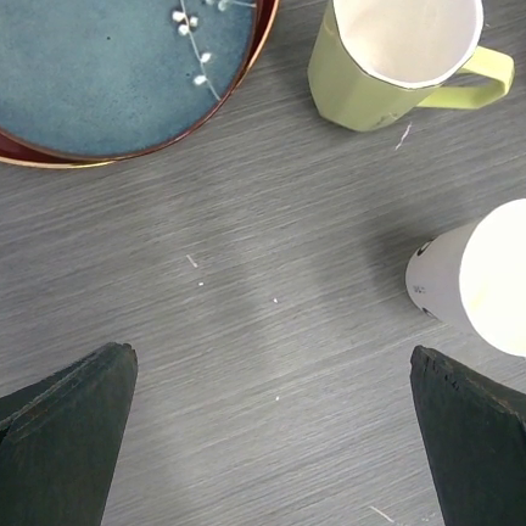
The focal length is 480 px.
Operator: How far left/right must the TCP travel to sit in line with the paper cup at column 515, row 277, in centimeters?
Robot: 13.7 right
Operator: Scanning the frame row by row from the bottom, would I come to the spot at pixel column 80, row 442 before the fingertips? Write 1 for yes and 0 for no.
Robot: 1
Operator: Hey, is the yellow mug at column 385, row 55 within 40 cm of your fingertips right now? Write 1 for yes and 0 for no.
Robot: 1
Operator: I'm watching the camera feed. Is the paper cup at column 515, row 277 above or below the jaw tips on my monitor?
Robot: above
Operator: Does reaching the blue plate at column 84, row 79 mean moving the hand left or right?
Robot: left
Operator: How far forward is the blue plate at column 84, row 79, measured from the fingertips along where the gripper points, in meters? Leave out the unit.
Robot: 0.232
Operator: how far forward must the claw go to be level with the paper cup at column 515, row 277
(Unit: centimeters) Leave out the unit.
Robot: 9.8
